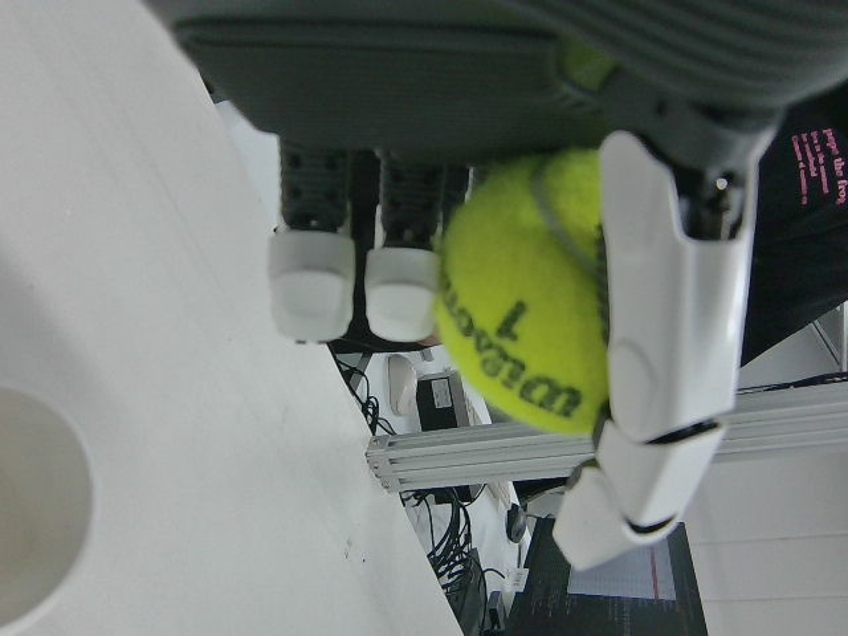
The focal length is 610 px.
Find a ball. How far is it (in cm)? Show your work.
Pixel: (522, 285)
Edge pixels: (514, 161), (526, 422)
Size in the image = √((526 - 514)² + (422 - 161)²) = 261 px
Physical size ≈ 4.7 cm
Distance from the camera = focal length × physical size / size in the image = 610 × 4.7 / 261 = 11.0 cm
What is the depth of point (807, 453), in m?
0.581
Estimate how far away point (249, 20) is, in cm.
7.6
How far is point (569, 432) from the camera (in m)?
0.112
